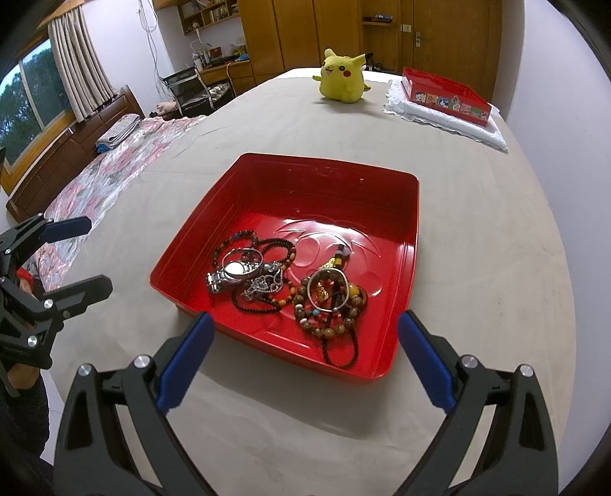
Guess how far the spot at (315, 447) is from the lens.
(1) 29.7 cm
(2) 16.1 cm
(2)
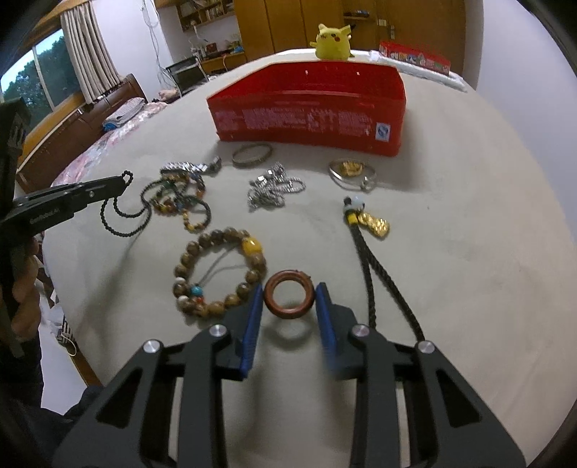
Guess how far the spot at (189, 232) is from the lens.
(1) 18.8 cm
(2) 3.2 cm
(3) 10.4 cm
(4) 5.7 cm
(1)
